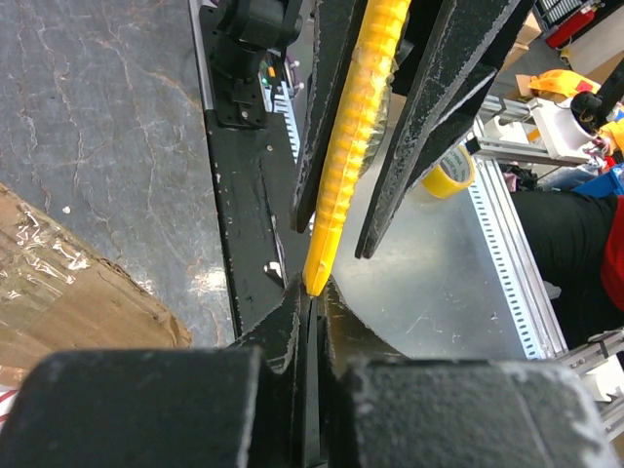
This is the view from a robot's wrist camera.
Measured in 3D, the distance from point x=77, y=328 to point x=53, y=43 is 39.7 centimetres.
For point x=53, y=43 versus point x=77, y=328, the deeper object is point x=53, y=43.
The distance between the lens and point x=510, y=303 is 65.1 centimetres.
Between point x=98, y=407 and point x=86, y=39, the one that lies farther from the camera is point x=86, y=39.
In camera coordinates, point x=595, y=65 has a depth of 315.6 centimetres.
